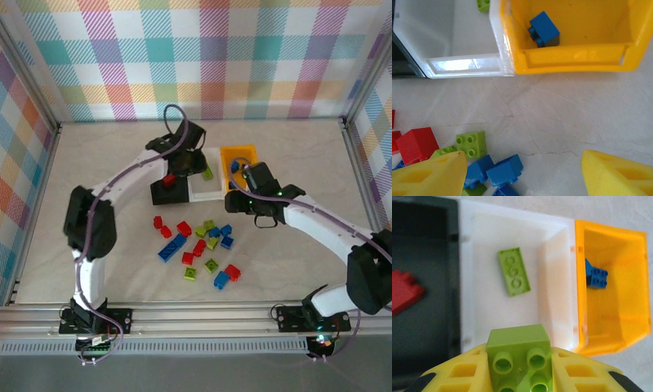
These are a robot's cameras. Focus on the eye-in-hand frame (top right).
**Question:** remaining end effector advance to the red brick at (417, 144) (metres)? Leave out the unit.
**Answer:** 0.092

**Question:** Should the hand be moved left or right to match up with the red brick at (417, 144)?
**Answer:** left

